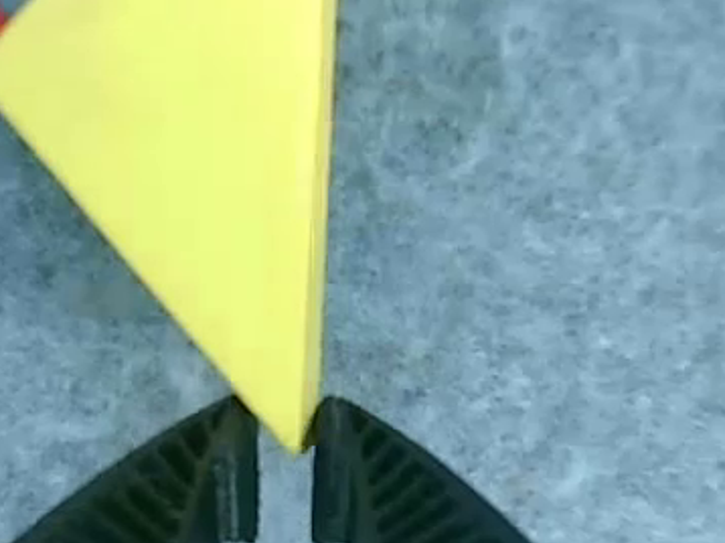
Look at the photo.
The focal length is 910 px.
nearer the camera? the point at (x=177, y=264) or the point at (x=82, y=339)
I'd say the point at (x=177, y=264).

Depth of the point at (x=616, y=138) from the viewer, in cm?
Estimated at 13.7 centimetres.

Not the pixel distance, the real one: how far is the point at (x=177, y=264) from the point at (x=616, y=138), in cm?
The distance is about 6.7 centimetres.

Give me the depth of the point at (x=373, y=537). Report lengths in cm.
Roughly 9.9 centimetres.

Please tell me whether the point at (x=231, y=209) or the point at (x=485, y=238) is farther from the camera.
The point at (x=485, y=238) is further away.

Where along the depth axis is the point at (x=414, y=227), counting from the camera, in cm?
14.2 centimetres.

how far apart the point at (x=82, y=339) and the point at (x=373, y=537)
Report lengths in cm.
It comes to 6.8 centimetres.

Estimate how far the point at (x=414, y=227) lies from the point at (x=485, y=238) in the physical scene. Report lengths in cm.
About 1.1 centimetres.

